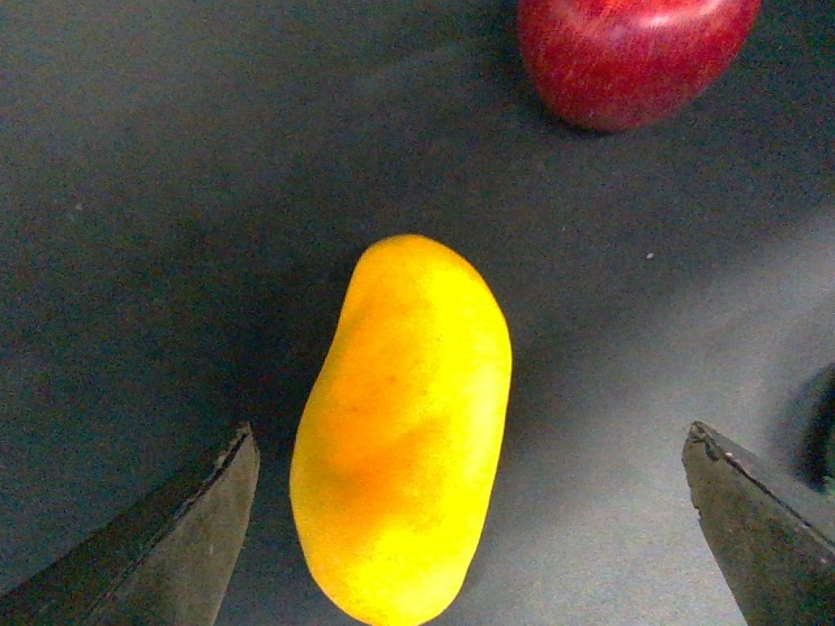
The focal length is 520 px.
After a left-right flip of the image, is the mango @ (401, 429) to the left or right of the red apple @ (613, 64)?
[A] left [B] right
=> B
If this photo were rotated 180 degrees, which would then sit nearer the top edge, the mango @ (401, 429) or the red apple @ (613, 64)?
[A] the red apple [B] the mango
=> B
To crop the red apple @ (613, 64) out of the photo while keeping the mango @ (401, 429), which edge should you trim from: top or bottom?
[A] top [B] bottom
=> A
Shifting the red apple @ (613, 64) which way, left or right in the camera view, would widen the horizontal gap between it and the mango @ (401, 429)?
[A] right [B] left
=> A
